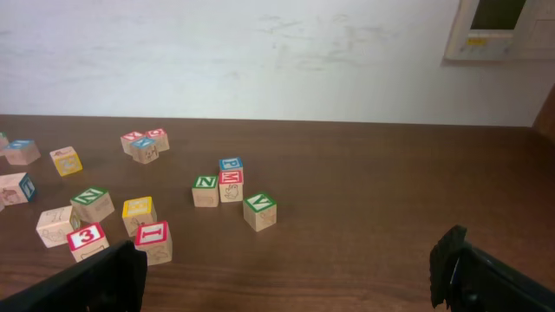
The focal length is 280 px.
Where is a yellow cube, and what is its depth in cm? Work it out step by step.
Position in the image: (64, 156)
Edges: (61, 149), (72, 173)
Size in the image = √((72 − 61)² + (173 − 149)²) = 26 px
Physical size ≈ 3.9 cm
Depth = focal length × physical size / size in the image = 280 × 3.9 / 26 = 42.0 cm
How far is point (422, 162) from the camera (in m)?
0.482
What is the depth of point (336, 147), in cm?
52.4
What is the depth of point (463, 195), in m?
0.404
